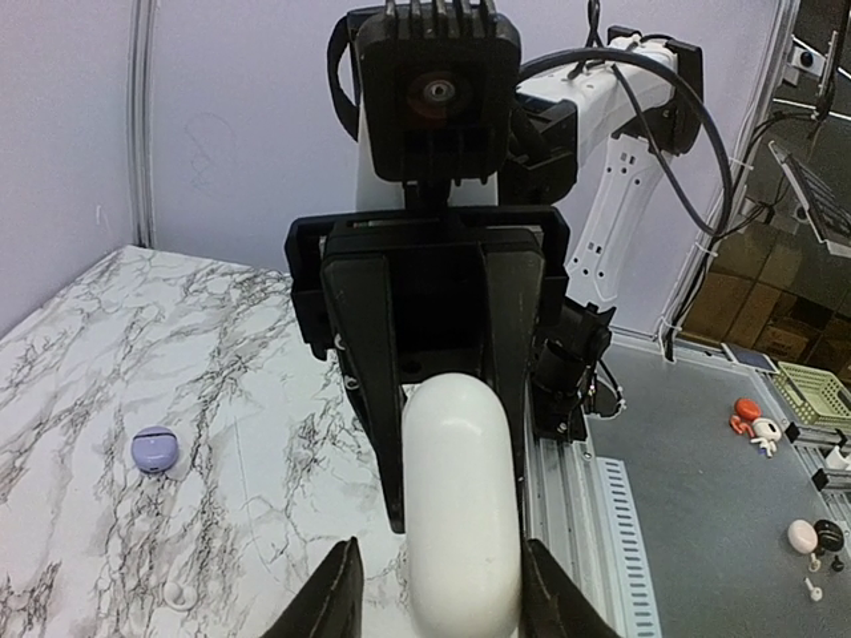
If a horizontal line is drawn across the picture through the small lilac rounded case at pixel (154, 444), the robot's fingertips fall below it.
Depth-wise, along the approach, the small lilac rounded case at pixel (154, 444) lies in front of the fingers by 22.1 centimetres.
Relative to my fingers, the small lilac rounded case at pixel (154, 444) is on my left.
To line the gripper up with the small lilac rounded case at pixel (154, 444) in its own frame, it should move 26.8 centimetres left and 16.5 centimetres down.
